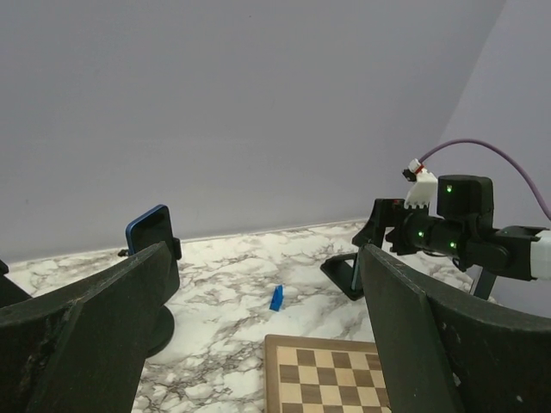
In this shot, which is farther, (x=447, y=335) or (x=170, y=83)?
(x=170, y=83)

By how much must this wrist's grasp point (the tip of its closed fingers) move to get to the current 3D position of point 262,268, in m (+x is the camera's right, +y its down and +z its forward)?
(-0.028, 0.108, 0.595)

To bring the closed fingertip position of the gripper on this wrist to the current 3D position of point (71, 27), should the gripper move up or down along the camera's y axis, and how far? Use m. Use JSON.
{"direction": "up", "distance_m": 0.278}

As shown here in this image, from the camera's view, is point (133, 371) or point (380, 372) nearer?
point (133, 371)

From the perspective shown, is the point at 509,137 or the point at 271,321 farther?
the point at 509,137

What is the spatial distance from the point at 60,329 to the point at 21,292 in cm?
40.6

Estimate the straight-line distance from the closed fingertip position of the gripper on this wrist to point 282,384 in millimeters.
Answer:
434

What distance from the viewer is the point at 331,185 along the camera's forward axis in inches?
34.36

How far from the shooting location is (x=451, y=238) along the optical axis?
1.635 feet

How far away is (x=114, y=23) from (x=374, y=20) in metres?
0.472

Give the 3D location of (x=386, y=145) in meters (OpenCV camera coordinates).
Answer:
(0.282, -0.169, 0.875)

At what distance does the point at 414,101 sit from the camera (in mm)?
826

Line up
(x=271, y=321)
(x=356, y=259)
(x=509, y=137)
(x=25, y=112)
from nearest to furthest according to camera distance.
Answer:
(x=25, y=112) → (x=271, y=321) → (x=356, y=259) → (x=509, y=137)

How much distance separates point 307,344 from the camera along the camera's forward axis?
1.887 feet

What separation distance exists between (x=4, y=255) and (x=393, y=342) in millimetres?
748

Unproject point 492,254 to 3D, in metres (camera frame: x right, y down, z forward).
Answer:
(0.287, 0.058, 0.447)

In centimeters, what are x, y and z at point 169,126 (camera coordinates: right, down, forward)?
(-19.8, -15.4, 61.1)

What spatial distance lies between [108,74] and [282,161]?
38.0 centimetres

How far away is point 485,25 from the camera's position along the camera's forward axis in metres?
0.780

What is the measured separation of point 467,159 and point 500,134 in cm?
10.1

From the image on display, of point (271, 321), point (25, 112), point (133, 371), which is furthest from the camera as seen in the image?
point (271, 321)

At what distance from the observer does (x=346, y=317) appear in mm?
676

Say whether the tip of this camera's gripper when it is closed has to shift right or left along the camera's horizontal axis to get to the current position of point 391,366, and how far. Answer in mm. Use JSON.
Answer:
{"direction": "right", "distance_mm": 44}

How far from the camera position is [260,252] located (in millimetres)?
787

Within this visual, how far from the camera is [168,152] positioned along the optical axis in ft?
2.101

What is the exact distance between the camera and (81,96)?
0.527 meters

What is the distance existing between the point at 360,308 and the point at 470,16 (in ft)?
2.271
